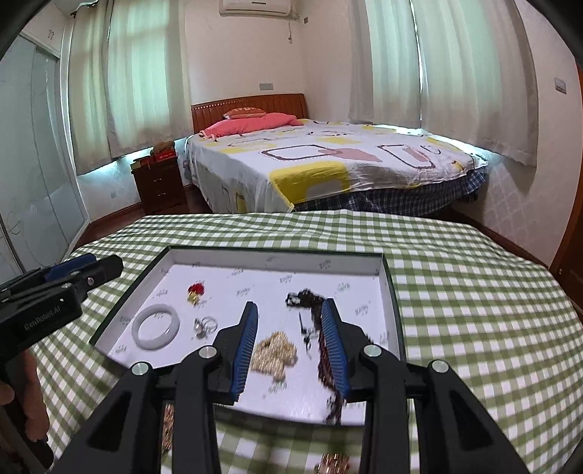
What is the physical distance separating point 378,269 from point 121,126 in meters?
2.41

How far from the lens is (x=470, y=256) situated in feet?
0.98

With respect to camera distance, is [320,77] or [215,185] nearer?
[215,185]

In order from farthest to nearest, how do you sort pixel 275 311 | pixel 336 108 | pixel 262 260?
pixel 336 108 > pixel 262 260 > pixel 275 311

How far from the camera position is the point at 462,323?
201 millimetres

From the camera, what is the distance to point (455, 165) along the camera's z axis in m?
0.88

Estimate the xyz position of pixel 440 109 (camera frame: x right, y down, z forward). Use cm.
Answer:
(97.5, -85.4, 111.0)

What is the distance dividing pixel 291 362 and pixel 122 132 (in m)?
2.40

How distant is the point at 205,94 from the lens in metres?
1.97

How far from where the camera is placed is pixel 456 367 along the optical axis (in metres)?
0.16

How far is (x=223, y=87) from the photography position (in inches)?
80.11

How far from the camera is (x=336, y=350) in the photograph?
84 mm

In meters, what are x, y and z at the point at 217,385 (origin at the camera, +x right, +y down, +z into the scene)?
(-0.024, 0.048, 0.061)

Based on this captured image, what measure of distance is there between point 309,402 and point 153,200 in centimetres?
217.3

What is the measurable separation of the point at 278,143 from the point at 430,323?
857 mm

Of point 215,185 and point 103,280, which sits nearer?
point 103,280

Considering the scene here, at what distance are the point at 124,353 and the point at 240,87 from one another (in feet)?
8.72

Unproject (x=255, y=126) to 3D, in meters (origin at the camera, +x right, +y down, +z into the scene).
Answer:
(-0.312, -0.973, 1.858)

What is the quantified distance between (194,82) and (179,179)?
1092 mm

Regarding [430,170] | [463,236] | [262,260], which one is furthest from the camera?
[430,170]

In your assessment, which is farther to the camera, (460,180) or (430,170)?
(460,180)

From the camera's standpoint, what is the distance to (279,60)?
2.16 meters

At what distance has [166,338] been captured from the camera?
0.21 m
